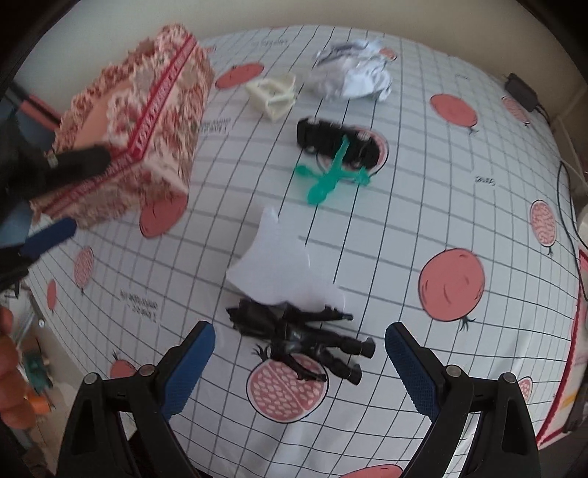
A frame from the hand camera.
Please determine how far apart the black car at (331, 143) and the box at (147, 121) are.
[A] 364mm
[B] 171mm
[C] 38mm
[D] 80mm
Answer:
[B]
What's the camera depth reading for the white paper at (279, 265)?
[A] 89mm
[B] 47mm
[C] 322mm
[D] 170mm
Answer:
[D]
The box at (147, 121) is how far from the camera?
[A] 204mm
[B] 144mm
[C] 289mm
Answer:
[B]
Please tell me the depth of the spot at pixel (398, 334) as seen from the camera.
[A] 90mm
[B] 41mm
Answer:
[A]
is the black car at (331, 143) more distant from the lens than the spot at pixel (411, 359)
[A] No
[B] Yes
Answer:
[B]
